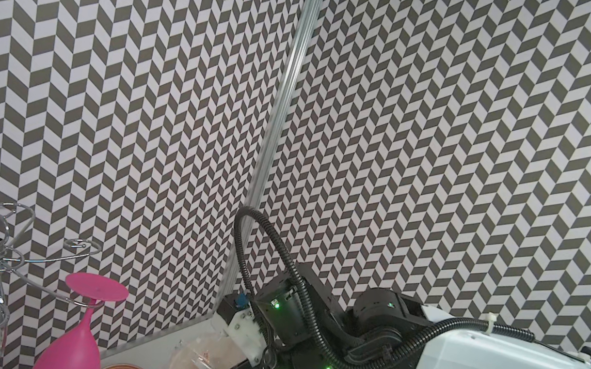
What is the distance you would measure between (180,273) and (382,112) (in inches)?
22.84

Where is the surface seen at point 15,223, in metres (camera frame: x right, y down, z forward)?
(-0.420, 0.054, 0.437)

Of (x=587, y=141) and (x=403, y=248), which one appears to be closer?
(x=587, y=141)

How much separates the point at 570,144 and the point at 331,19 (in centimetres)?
49.8

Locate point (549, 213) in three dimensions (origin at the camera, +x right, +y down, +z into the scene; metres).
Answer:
(0.420, 0.049, 0.597)

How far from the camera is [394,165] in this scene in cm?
71.6

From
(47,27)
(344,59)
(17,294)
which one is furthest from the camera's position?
(344,59)

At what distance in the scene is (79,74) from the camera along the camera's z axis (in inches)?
17.90

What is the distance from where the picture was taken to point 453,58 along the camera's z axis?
67.5 centimetres

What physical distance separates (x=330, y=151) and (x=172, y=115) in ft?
1.191

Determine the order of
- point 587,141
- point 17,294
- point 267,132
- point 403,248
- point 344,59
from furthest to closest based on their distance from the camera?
1. point 267,132
2. point 344,59
3. point 403,248
4. point 587,141
5. point 17,294

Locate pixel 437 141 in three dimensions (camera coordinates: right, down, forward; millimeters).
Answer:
(269, -74, 680)

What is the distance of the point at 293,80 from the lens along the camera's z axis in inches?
32.26

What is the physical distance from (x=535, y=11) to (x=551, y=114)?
6.37 inches

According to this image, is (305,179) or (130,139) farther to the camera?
(305,179)

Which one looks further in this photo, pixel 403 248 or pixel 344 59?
pixel 344 59

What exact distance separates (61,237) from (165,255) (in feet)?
0.779

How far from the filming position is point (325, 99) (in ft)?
2.601

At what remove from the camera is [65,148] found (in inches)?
18.40

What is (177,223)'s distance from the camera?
0.704m

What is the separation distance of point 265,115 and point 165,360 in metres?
0.611

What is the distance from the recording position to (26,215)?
446mm

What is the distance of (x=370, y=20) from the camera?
749 mm
